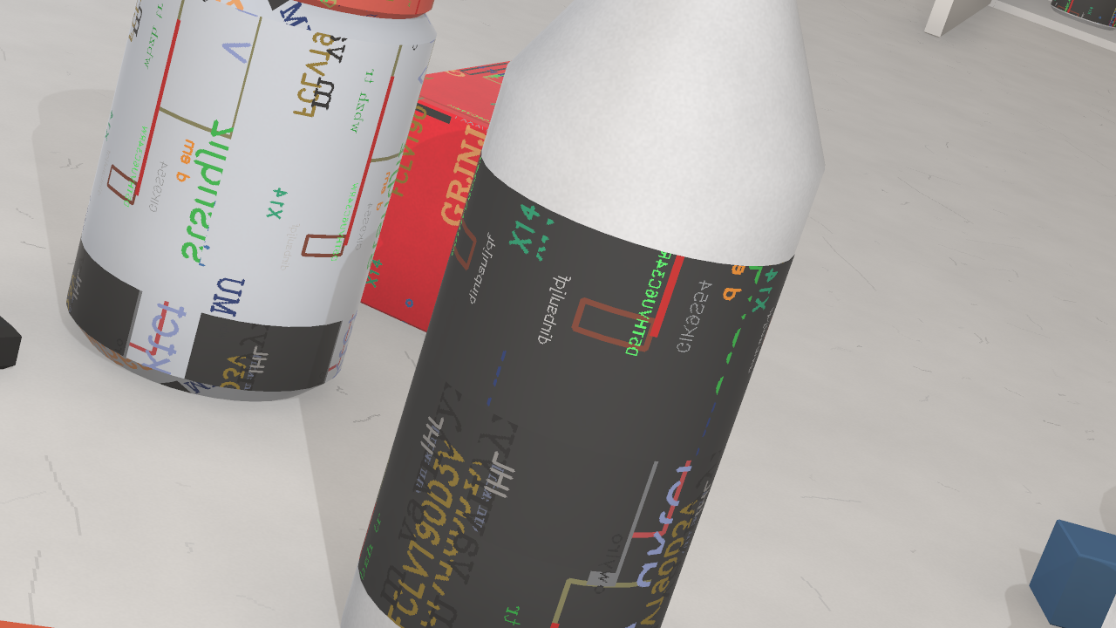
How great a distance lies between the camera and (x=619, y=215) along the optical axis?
1.178ft

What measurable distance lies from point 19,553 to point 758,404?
11.39 inches

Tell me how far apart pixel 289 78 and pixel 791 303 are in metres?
0.325

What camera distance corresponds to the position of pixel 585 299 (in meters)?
0.364

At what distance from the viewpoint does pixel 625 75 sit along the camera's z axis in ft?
1.176

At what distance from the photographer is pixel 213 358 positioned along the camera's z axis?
0.499 metres

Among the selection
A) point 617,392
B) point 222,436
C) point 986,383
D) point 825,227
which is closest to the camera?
point 617,392

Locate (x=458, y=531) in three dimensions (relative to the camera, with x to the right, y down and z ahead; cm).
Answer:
(-2.0, 4.3, 38.4)

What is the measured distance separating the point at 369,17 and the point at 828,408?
9.51 inches

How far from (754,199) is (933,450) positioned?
30.2 centimetres

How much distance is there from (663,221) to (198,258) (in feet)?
0.562

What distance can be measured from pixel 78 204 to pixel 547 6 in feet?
2.063

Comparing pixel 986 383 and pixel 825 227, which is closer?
pixel 986 383

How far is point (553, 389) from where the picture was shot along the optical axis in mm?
370

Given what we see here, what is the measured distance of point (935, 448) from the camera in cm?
64.6

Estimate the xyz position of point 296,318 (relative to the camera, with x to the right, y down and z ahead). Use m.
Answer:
(-0.068, 0.001, 0.504)

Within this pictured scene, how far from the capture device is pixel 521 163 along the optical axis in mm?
368

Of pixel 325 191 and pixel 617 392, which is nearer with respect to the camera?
pixel 617 392

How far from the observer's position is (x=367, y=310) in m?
0.607

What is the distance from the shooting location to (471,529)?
383mm

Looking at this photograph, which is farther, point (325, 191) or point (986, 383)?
point (986, 383)

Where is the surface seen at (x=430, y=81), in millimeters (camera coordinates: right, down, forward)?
(-40, -74, 617)

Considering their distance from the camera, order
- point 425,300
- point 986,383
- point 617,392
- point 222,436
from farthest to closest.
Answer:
point 986,383, point 425,300, point 222,436, point 617,392
